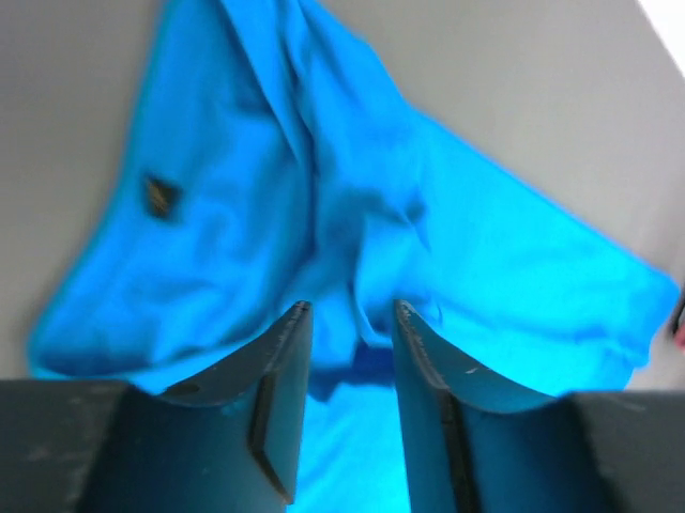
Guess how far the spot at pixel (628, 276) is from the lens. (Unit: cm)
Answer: 45 cm
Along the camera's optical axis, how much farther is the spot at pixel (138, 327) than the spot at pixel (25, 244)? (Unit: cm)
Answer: 3 cm
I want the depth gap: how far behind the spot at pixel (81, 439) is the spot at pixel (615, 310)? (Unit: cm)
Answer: 42 cm
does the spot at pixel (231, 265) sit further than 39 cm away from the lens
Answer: no
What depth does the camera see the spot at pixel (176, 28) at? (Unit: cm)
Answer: 17 cm
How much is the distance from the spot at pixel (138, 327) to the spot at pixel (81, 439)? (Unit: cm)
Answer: 18 cm
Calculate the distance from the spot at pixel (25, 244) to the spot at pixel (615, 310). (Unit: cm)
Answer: 52 cm
